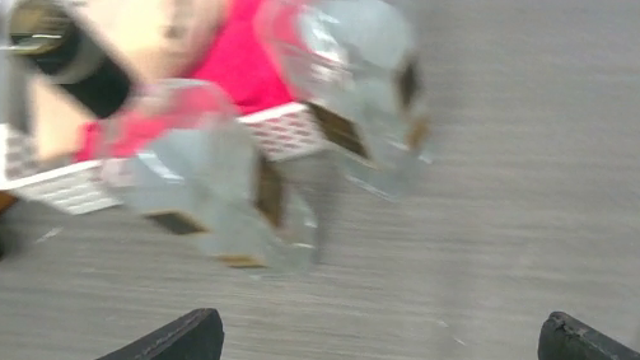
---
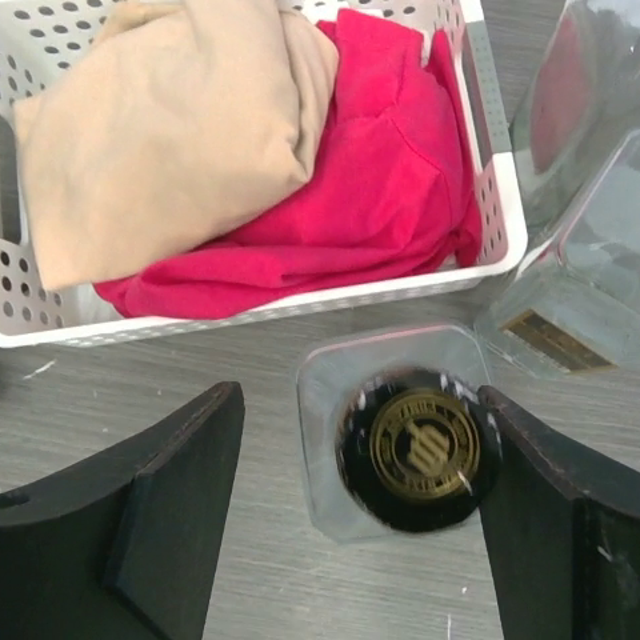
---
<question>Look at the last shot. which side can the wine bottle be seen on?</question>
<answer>Right.</answer>
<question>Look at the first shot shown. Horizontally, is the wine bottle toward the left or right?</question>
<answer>Left.</answer>
